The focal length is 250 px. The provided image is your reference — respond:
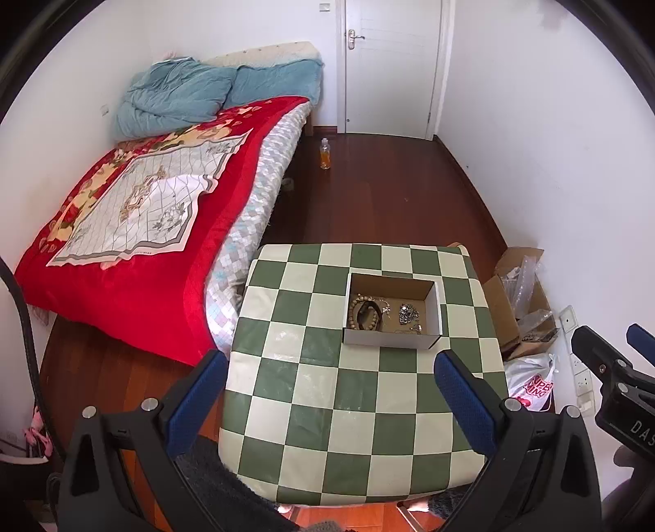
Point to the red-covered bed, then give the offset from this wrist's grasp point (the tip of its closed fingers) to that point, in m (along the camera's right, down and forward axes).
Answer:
(135, 229), offset (-0.630, -0.193, 0.497)

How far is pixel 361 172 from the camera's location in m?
1.596

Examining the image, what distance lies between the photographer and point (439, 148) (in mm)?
1897

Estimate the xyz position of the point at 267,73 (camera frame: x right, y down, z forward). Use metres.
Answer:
(-0.474, -1.570, 1.405)

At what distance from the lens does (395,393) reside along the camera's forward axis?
401 millimetres

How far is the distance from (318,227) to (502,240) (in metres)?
1.011

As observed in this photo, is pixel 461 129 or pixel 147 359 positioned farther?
pixel 461 129

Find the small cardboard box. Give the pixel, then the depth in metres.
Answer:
[392, 311], 0.500 metres

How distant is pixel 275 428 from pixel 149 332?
45.7 cm

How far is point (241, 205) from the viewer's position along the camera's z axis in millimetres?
686

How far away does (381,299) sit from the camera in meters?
0.514

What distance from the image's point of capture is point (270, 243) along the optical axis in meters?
1.203

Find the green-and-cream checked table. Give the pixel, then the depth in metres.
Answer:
(352, 413), 0.383 metres

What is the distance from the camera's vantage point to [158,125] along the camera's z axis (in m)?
1.178

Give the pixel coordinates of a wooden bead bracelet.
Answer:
[363, 315]

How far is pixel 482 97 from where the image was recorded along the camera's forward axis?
3.483 ft

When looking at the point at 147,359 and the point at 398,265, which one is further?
the point at 147,359

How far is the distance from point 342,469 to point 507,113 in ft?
5.293

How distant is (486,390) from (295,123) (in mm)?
1410

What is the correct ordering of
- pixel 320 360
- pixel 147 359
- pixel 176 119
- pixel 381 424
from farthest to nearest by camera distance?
pixel 176 119
pixel 147 359
pixel 320 360
pixel 381 424

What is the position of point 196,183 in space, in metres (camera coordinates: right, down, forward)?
(-0.446, -0.316, 0.718)
